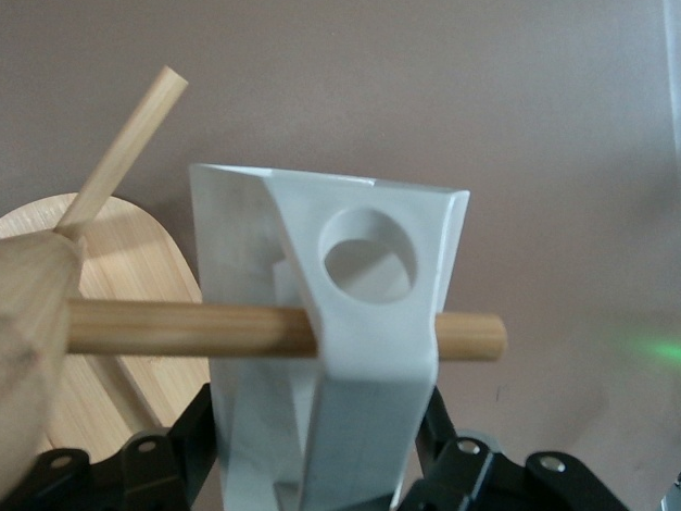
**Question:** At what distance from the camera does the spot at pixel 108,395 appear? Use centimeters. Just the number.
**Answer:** 29.7

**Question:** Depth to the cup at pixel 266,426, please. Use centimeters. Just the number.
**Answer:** 12.6

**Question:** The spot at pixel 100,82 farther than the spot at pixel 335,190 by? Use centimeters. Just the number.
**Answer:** 18.8

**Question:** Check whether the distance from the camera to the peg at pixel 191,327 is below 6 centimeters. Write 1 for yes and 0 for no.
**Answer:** 0

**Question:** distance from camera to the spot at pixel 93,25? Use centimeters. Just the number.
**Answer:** 28.8

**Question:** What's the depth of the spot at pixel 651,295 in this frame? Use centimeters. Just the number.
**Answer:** 74.9

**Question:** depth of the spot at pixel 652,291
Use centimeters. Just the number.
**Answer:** 75.1

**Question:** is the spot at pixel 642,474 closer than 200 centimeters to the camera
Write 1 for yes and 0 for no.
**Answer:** 1

